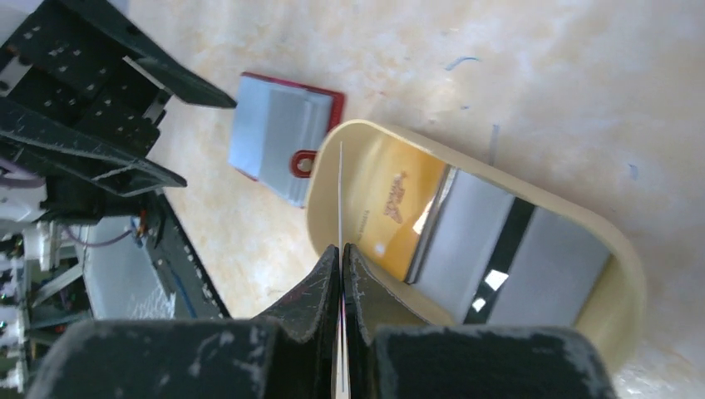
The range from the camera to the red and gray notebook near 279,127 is 31.9 centimeters.
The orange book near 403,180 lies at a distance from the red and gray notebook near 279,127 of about 14.0 centimeters.
